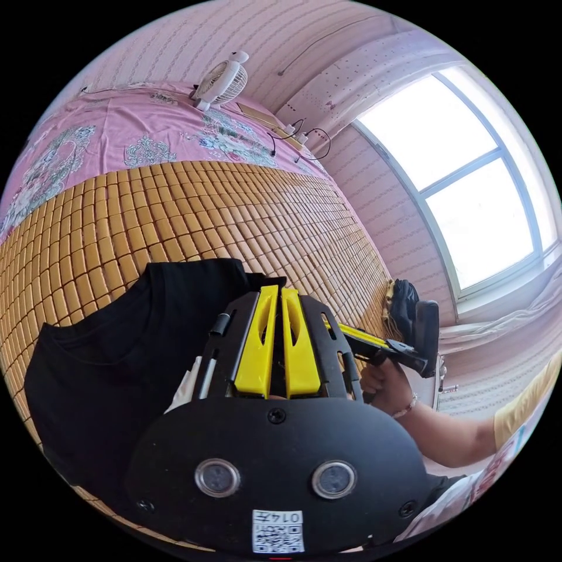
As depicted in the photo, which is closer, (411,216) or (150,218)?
(150,218)

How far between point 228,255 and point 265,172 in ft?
1.02

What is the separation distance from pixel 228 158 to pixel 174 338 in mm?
413

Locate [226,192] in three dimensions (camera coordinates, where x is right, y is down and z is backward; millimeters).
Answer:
(-113, -183, -280)

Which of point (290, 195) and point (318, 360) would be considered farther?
point (290, 195)

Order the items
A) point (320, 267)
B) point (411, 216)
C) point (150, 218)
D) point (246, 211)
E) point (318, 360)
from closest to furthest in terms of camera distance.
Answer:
point (318, 360) < point (150, 218) < point (246, 211) < point (320, 267) < point (411, 216)

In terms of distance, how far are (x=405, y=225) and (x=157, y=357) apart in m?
1.44

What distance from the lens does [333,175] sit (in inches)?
44.95

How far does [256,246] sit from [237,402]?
258 mm

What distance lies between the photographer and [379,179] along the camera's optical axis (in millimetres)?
958

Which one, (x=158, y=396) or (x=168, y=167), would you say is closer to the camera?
(x=158, y=396)

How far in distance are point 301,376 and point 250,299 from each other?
0.192 ft

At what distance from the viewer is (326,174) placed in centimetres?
73.4

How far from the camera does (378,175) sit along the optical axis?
0.95 metres

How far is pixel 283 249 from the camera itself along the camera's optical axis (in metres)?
0.32

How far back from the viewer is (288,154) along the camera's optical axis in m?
0.56

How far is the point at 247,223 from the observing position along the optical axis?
0.29 meters

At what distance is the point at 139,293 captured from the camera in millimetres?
144

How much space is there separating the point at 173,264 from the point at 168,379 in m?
0.14

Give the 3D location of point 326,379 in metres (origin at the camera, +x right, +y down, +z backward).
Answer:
(0.018, 0.039, -0.062)

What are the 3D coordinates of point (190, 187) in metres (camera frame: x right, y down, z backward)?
(-0.166, -0.177, -0.234)

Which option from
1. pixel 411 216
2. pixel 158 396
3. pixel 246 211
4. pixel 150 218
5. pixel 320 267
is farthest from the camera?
pixel 411 216

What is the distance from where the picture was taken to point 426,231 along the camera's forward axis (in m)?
0.89
